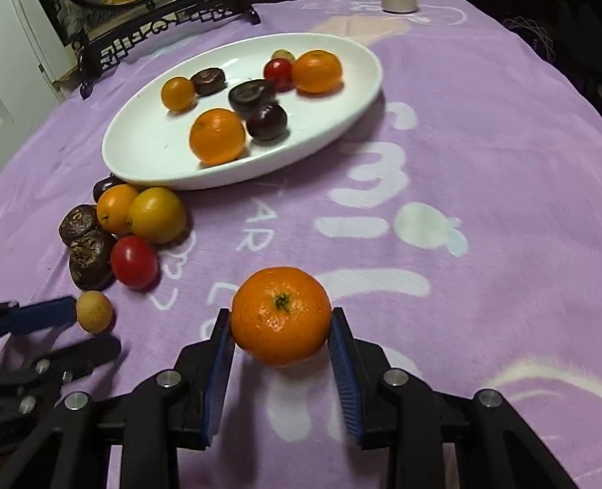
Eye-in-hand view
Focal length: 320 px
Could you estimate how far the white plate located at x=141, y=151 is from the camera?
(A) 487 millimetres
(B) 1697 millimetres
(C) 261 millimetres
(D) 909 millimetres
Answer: C
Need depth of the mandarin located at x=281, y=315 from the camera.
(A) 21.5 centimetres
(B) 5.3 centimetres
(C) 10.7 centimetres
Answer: C
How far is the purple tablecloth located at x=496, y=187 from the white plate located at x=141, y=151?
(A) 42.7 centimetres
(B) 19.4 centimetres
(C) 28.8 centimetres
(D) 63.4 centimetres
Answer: C
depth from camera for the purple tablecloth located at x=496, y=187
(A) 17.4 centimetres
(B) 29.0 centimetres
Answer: A
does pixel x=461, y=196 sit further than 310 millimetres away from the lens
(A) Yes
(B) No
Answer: B
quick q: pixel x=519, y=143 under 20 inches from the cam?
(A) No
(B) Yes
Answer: B
